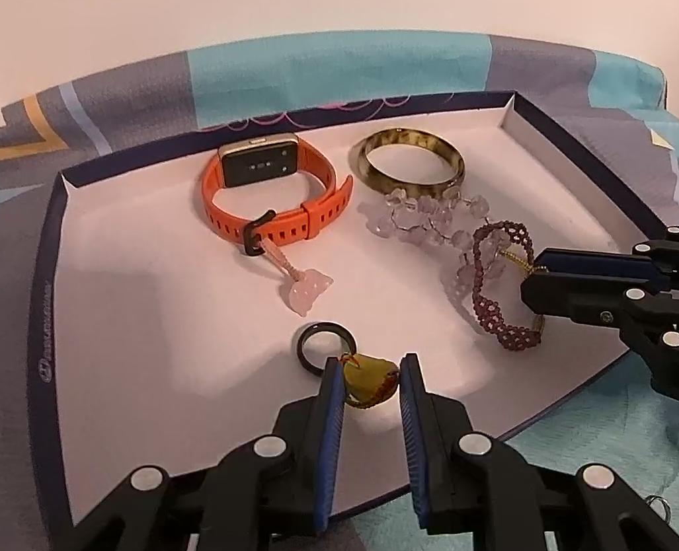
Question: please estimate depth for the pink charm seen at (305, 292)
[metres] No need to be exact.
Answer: About 0.17 m

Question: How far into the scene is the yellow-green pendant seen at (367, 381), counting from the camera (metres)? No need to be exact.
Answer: About 0.12 m

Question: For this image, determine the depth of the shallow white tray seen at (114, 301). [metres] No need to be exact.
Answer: About 0.16 m

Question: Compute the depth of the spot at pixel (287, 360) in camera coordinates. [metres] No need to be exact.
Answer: About 0.15 m

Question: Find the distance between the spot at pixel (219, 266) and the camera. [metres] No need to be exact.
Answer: About 0.17 m

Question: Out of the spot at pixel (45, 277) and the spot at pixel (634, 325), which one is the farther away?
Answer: The spot at pixel (45, 277)

